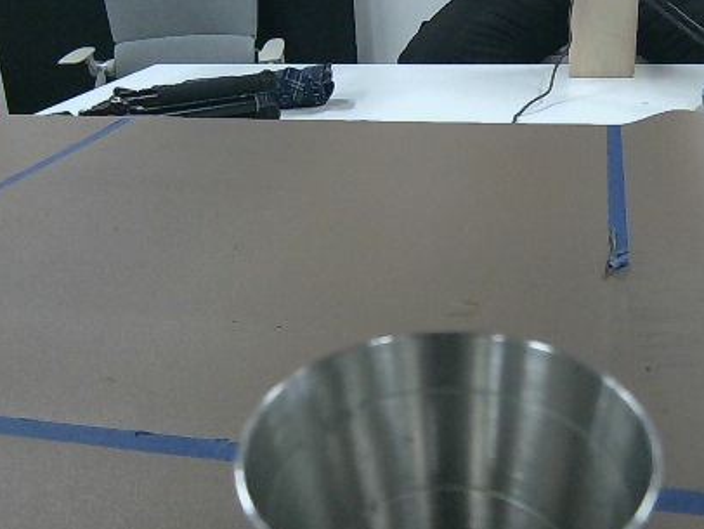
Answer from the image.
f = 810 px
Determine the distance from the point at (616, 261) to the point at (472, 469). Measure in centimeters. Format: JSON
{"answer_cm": 29.3}
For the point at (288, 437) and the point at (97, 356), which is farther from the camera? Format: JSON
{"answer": "point at (97, 356)"}
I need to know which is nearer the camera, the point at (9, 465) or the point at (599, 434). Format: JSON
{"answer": "point at (599, 434)"}
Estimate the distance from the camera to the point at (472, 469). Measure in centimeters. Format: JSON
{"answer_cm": 11.8}
